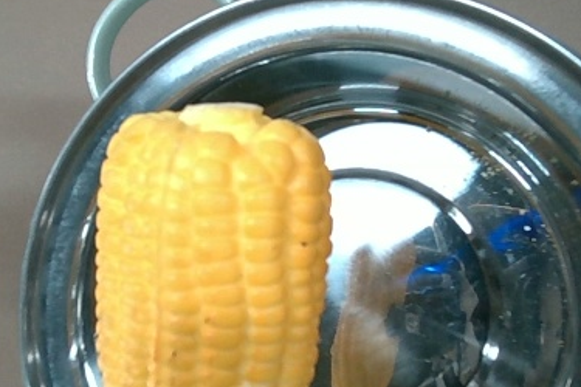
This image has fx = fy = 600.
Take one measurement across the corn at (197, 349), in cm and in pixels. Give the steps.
Real size ~ 4.5 cm
Edges: (98, 349), (316, 349)
Size in pixels = 316 - 98 = 218 px
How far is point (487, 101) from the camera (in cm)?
20.9
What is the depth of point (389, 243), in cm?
28.9
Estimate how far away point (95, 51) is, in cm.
24.8
